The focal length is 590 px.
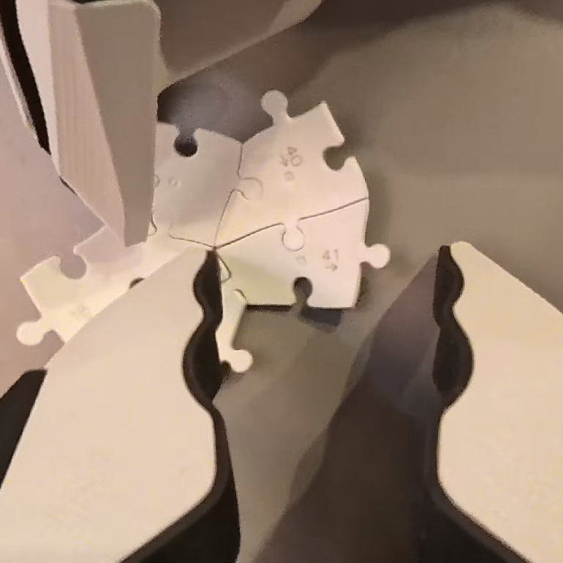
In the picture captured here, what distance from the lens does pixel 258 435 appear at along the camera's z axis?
0.492ft

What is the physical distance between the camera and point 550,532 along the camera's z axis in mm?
64

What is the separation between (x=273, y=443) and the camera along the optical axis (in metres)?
0.149

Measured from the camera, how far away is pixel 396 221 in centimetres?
14.4

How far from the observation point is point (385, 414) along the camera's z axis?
0.144 meters
